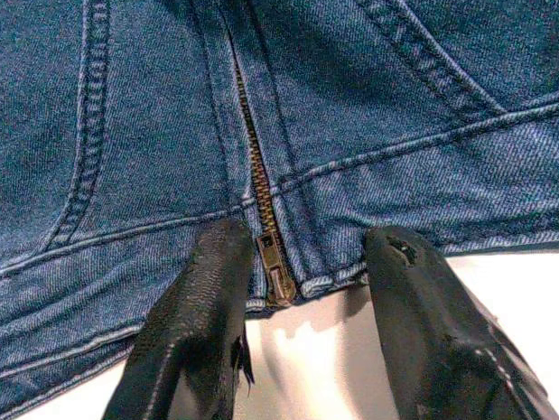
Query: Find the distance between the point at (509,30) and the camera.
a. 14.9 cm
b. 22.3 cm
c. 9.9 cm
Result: c
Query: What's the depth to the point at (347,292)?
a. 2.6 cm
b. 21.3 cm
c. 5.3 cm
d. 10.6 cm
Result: d
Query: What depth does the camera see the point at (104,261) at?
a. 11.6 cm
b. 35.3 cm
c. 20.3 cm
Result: a
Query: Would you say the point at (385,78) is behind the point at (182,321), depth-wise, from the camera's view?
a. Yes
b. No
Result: a
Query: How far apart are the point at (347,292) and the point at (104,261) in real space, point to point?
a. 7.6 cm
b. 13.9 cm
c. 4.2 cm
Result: a
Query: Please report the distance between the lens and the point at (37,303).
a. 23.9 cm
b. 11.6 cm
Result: b
